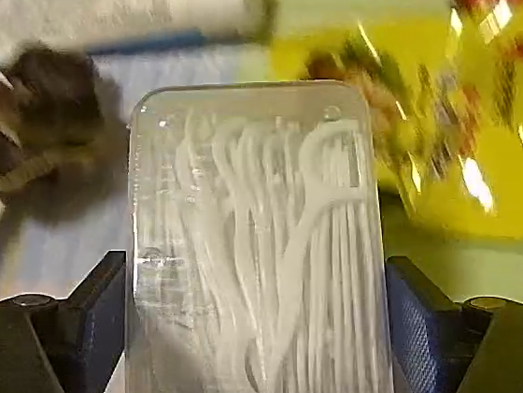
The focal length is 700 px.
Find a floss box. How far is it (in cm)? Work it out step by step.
Location: (257, 281)
Edges: (131, 276), (384, 269)
Size in the image = sqrt((384 - 131)**2 + (276 - 269)**2) = 253 px
True size ~ 4.9 cm
Depth = focal length * true size / size in the image = 700 * 4.9 / 253 = 13.6 cm
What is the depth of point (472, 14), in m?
0.239
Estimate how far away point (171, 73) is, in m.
0.284
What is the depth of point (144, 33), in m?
0.285
